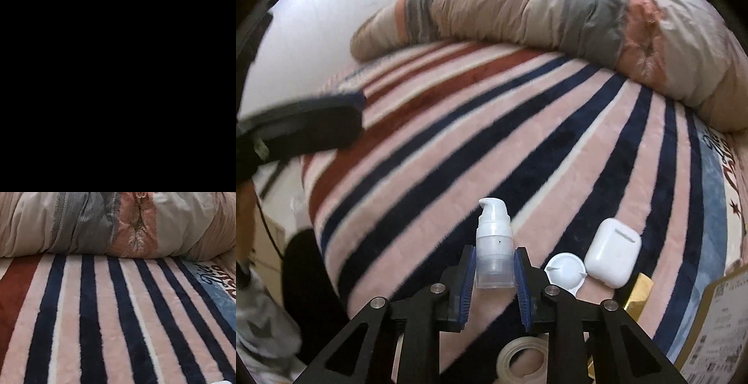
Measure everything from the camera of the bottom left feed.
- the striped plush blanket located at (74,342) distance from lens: 0.302 meters.
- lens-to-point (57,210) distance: 0.477 meters.
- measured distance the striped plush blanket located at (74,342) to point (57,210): 0.322 meters.
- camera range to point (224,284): 0.584 meters.
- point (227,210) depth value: 0.552 meters.
